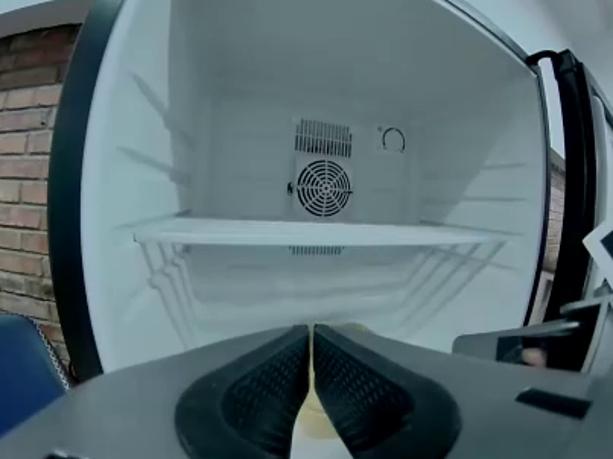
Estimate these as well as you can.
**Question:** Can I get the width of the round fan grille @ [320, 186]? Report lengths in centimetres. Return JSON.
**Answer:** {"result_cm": 8.3}

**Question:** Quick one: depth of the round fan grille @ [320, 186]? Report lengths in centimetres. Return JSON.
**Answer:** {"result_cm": 32.8}

